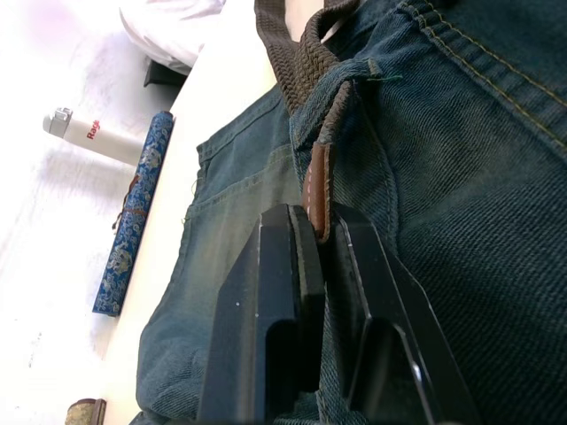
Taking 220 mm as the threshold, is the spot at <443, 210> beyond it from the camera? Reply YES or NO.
NO.

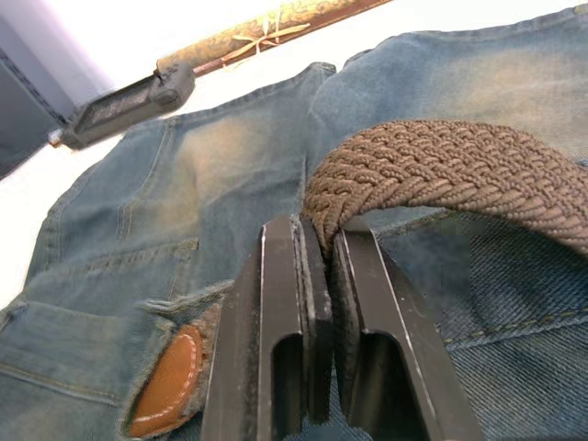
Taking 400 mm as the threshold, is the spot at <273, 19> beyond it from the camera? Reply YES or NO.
YES.

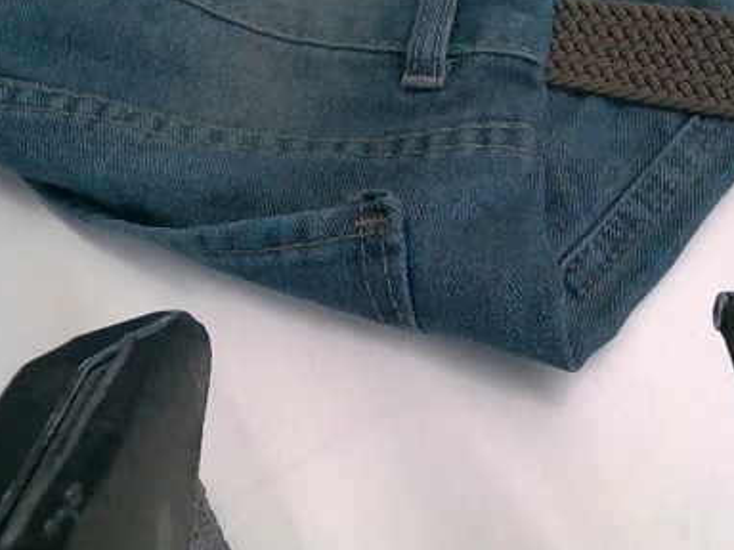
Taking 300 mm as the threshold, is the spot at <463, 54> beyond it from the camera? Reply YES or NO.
NO.

